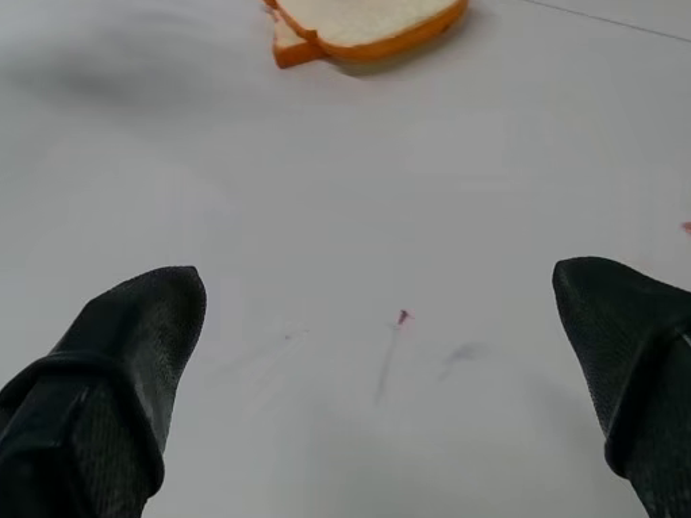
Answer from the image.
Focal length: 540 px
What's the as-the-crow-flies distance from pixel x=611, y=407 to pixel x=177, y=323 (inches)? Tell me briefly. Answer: Measured in 3D, the distance from pixel x=611, y=407 to pixel x=177, y=323 is 2.7 in.
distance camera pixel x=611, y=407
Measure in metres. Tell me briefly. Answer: The camera is separated from pixel x=611, y=407 by 0.080 m.
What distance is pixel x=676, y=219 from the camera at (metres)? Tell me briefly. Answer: In this image, the depth of pixel x=676, y=219 is roughly 0.226 m.
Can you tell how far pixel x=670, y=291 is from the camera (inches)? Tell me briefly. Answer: Along the camera's viewing axis, pixel x=670, y=291 is 3.1 in out.
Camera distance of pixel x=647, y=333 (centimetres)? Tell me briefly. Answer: From where the picture was taken, pixel x=647, y=333 is about 7.1 cm away.
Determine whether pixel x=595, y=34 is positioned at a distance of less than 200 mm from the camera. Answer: No
